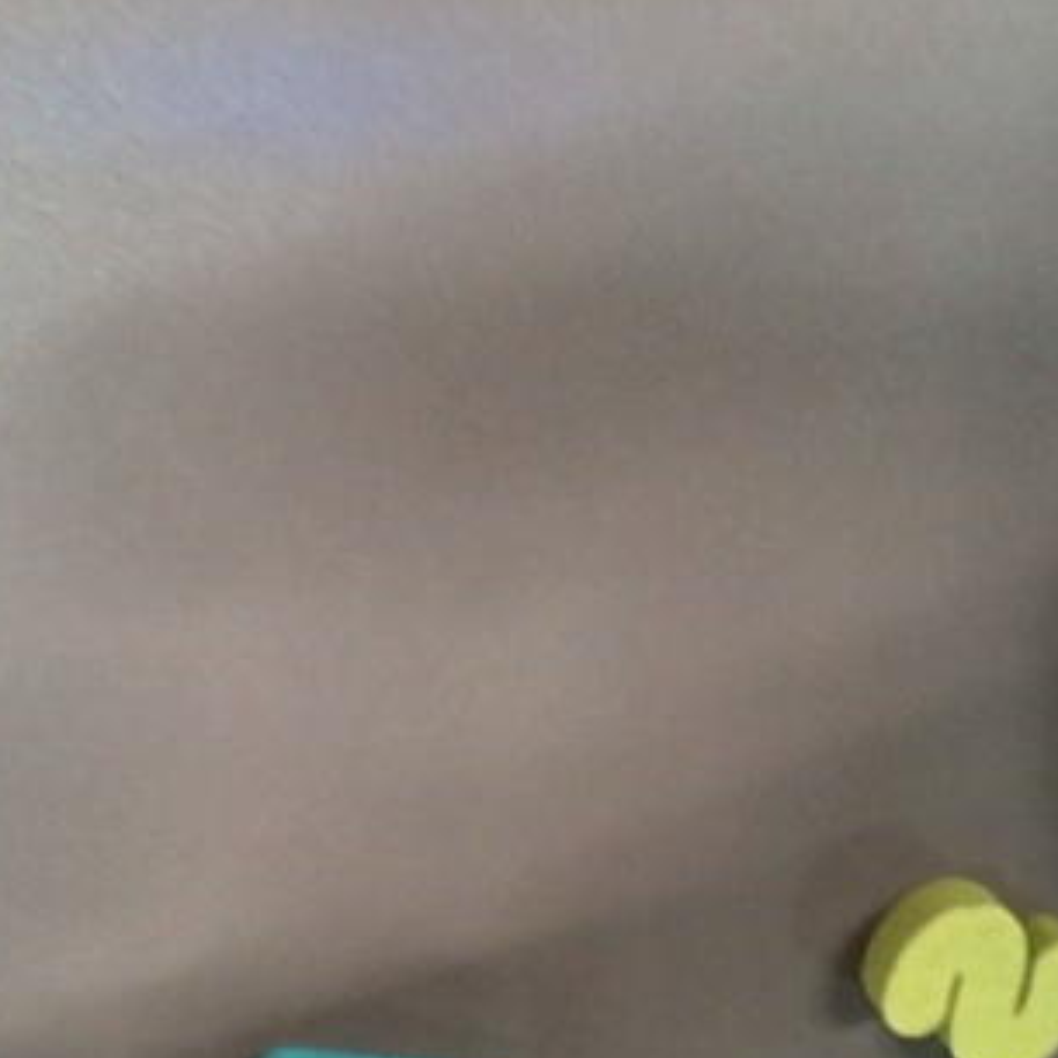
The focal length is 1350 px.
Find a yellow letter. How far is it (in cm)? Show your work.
Location: (986, 976)
Edges: (941, 1045), (1012, 909)
Span in pixels = sqrt((1012 - 941)**2 + (1045 - 909)**2) = 153 px
Real span ~ 1.8 cm
Distance from the camera = focal length * real span / span in pixels = 1350 * 1.8 / 153 = 15.9 cm
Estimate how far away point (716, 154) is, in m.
0.14
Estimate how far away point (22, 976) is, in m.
0.16
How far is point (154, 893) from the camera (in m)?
0.15
